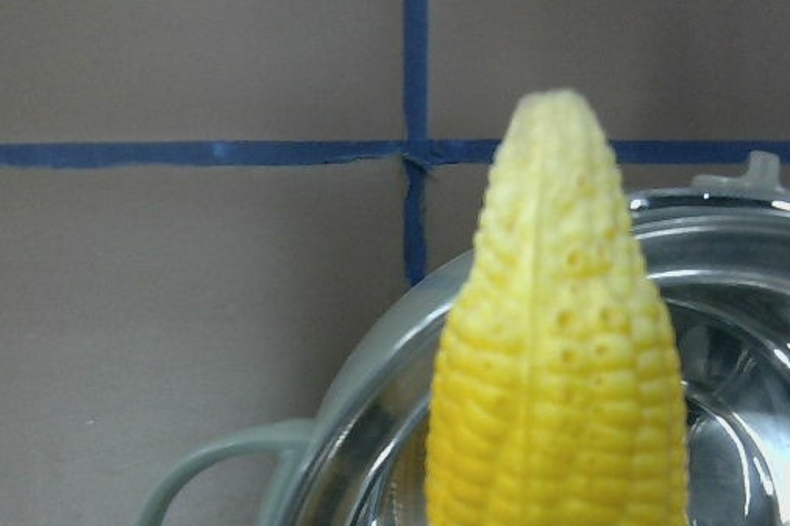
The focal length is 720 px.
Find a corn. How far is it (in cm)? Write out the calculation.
Location: (558, 475)
Opposite edges: (431, 413), (684, 413)
Span in the image = 684 - 431 = 253 px
Actual span ≈ 3.8 cm
Depth = focal length * actual span / span in the image = 720 * 3.8 / 253 = 10.8 cm
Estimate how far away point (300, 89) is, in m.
0.268
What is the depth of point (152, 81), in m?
0.263
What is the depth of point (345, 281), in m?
0.280
